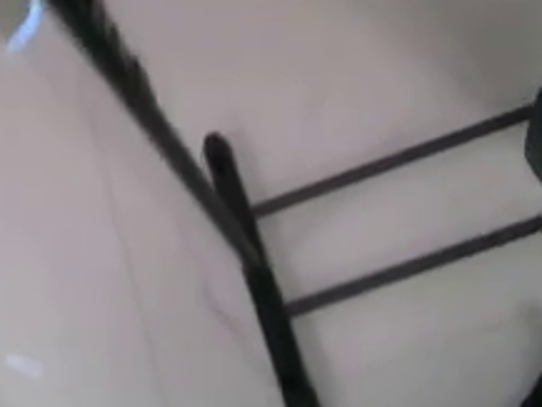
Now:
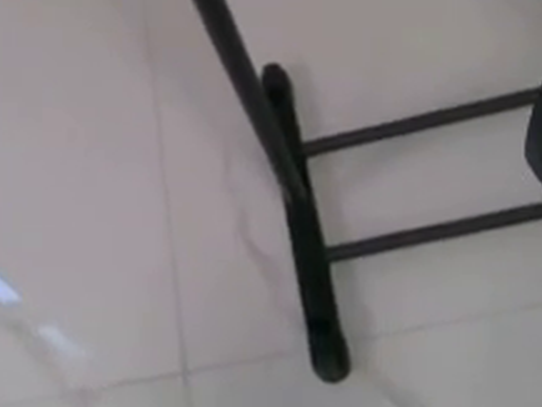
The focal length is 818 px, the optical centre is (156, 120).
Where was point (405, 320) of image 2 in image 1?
[364, 363]
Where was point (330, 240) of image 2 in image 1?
[288, 296]
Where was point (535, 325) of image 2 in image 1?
[477, 354]
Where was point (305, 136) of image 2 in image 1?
[253, 199]
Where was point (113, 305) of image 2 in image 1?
[96, 381]
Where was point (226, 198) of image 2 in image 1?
[186, 265]
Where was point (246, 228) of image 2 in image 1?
[209, 292]
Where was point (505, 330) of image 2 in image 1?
[452, 361]
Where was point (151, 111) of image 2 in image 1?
[103, 185]
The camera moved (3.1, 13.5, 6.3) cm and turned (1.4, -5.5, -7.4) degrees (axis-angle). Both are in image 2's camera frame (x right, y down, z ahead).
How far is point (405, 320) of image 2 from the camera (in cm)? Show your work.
Match in image 1: (364, 363)
Lens distortion: small
Without the rotation = (364, 363) rotated by (-1.4, 5.5, 7.4) degrees = (416, 423)
Disparity in y = 423 − 320 = 103 px
Pixels from centre = 423 − 120 = 303 px
Depth = (focal length × move down − pixels from centre × move ahead) ÷ disparity = (818 × 13.5 − 303 × 6.3) ÷ 103 = (11043 − 1908.9) ÷ 103 = 9134.1 ÷ 103 = 88.7 cm
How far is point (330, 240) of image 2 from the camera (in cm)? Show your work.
Match in image 1: (288, 296)
Lens distortion: small
Without the rotation = (288, 296) rotated by (-1.4, 5.5, 7.4) degrees = (345, 342)
Disparity in y = 342 − 240 = 102 px
Pixels from centre = 342 − 120 = 222 px
Depth = (focal length × move down − pixels from centre × move ahead) ÷ disparity = (818 × 13.5 − 222 × 6.3) ÷ 102 = (11043 − 1398.6) ÷ 102 = 9644.4 ÷ 102 = 94.6 cm
